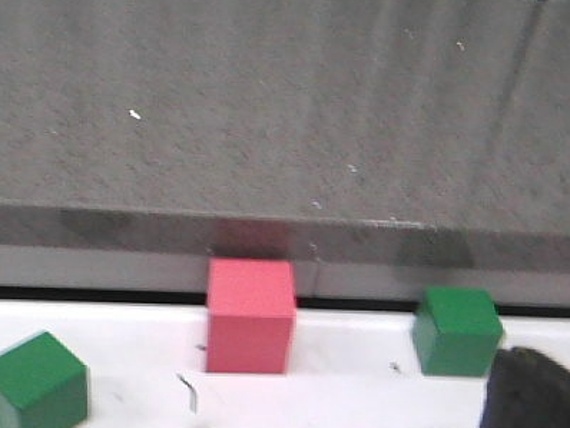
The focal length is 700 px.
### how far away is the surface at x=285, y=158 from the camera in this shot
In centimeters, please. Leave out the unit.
58.1

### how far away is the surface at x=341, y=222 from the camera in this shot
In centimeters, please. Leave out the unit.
51.6

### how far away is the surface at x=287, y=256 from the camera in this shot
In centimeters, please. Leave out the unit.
53.1

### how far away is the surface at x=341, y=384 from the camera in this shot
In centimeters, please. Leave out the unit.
50.9

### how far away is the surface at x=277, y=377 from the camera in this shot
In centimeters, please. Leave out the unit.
50.7

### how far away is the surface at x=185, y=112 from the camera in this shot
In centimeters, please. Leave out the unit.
63.3

